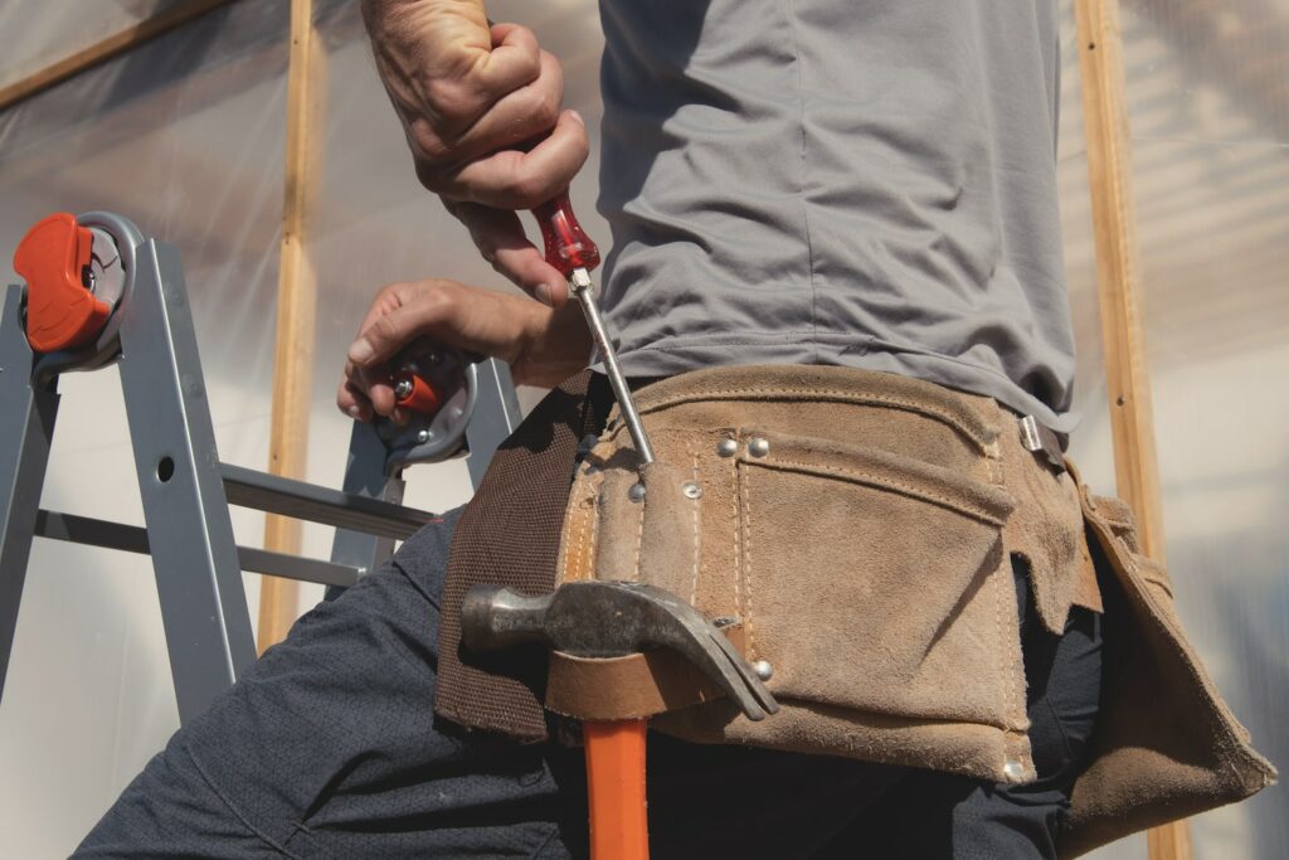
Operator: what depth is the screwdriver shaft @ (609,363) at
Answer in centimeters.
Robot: 81.6 centimeters
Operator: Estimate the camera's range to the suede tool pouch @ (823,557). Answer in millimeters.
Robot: 780 millimeters
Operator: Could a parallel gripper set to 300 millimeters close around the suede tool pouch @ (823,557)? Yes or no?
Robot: Yes
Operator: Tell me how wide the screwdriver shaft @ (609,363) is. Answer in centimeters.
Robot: 0.5 centimeters
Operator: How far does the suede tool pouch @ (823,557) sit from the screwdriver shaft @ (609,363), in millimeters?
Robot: 127 millimeters
